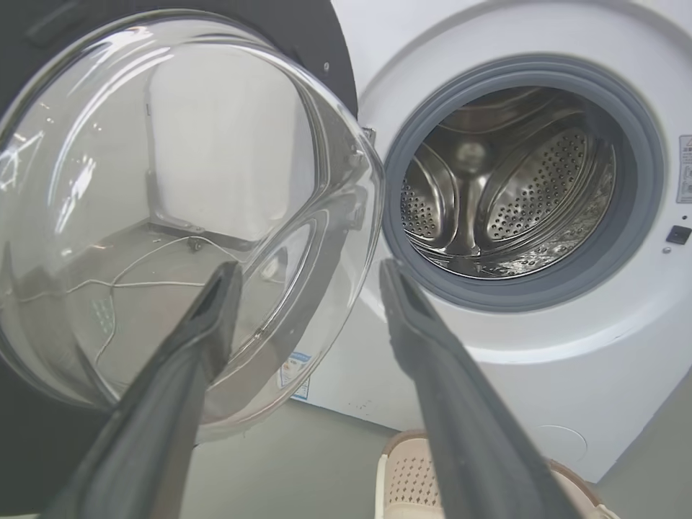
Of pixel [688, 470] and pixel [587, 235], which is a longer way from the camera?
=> Pixel [688, 470] is further away.
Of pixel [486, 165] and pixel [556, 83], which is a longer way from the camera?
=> Pixel [486, 165] is further away.
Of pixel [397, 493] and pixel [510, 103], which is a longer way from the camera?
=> Pixel [510, 103] is further away.
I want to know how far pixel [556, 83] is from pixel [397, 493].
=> 61.1 centimeters
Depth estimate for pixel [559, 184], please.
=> I'd estimate 79.0 centimeters.
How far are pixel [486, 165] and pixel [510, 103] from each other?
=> Best guess: 13.9 centimeters.
